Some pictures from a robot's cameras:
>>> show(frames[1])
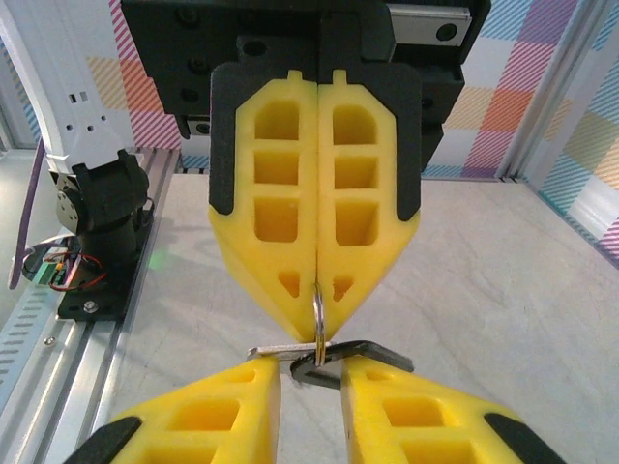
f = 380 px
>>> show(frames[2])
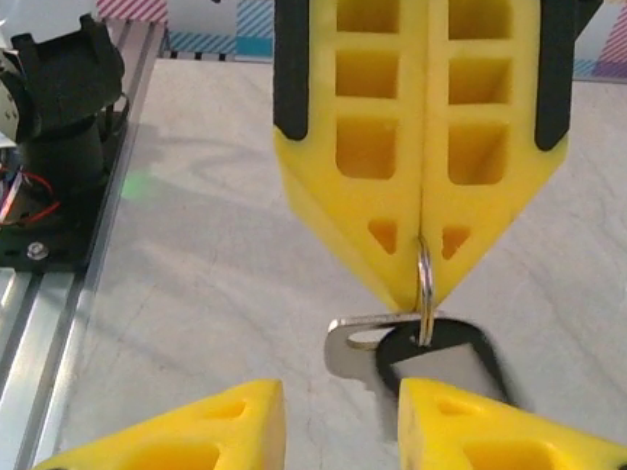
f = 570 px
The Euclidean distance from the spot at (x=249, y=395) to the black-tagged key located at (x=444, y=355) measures 35 mm.
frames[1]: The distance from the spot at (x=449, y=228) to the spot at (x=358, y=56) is 583 mm.
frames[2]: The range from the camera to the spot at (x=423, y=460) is 72 mm.
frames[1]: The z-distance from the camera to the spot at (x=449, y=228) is 631 mm.
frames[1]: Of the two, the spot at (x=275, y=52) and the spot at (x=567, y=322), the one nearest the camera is the spot at (x=275, y=52).
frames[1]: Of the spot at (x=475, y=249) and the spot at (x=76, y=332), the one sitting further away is the spot at (x=475, y=249).
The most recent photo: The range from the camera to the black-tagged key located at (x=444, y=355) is 99 mm.
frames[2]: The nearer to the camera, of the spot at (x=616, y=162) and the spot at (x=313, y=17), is the spot at (x=313, y=17).
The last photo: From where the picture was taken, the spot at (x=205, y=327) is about 410 mm away.
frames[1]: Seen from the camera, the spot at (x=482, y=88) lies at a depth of 743 mm.
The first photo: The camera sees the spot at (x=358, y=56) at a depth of 95 mm.
